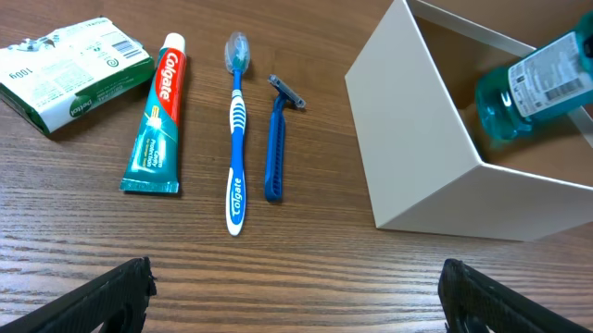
To get the blue mouthwash bottle near x=528, y=92 sharp after focusing on the green packet near x=69, y=69, would the focus have to move closer in? no
To set a cup at the far left of the pair in the image, next to which object should it go, the green packet near x=69, y=69 or the blue mouthwash bottle near x=528, y=92? the green packet
For someone opposite the camera, to bring the blue mouthwash bottle near x=528, y=92 closer to the green packet near x=69, y=69, should I say move it to your left or right? right
